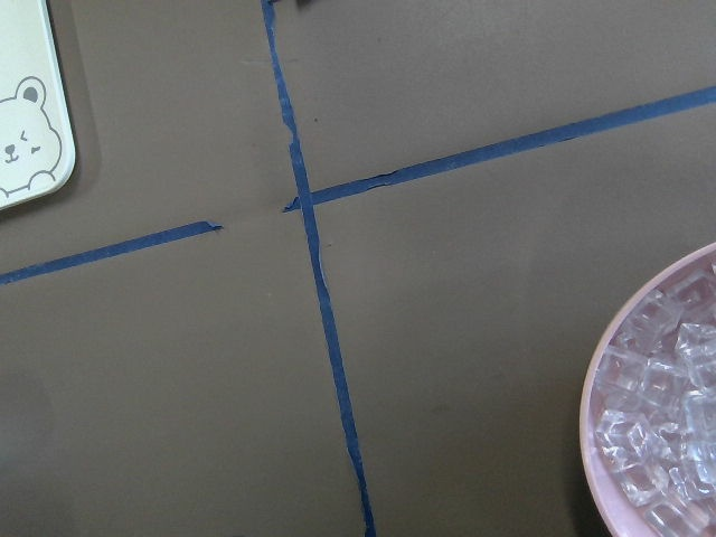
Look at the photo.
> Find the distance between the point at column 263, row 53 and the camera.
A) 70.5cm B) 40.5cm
B
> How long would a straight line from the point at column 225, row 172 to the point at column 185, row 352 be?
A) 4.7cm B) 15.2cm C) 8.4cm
B
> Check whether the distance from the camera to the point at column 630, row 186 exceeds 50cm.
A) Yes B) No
B
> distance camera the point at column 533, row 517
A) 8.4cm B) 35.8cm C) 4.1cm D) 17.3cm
B
